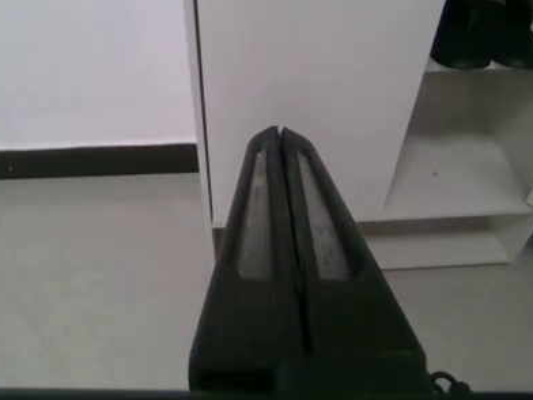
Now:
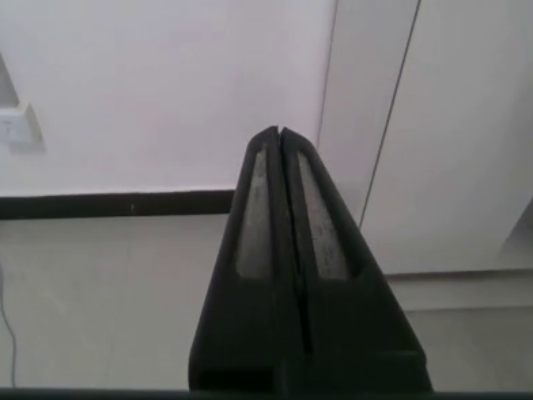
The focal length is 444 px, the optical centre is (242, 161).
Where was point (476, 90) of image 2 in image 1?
out of view
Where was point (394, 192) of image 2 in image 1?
[228, 108]
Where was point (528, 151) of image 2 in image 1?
[381, 50]
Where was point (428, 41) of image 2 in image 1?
out of view
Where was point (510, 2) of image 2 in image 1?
out of view
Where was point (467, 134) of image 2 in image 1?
[294, 22]
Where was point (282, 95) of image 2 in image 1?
[147, 27]
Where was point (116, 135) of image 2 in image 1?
out of view
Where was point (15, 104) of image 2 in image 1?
out of view
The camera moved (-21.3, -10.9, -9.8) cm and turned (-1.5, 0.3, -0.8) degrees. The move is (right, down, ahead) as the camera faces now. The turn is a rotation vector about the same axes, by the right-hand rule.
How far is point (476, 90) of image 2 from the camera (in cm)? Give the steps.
In image 1: out of view, so can't triangulate
Estimated depth ≈ 47.2 cm
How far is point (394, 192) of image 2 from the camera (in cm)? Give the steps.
In image 1: (228, 108)
Lens distortion: small
Corrected for the turn = (228, 108) rotated by (1.5, -0.3, 0.8) degrees = (226, 96)
Disparity in x = 226 - 394 = -168 px
Pixels from centre = 226 - 242 = -16 px
Depth = (focal length × move right - pixels from centre × move ahead) / disparity = (444 × (-21.3) - (-16) × (-9.8)) / (-168) = (-9457.2 - 156.8) / (-168) = -9614 / (-168) = 57.2 cm
